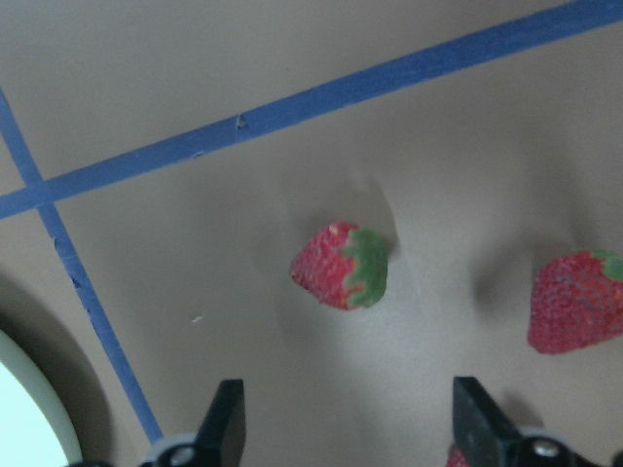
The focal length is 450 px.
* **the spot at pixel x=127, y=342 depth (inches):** 8.6
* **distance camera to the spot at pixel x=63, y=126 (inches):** 7.3
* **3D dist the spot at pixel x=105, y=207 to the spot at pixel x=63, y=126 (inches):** 1.4
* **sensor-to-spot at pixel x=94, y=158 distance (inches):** 7.4
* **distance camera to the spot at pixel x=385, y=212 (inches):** 6.8
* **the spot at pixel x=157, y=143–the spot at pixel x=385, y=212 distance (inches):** 3.7
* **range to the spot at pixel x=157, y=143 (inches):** 7.1
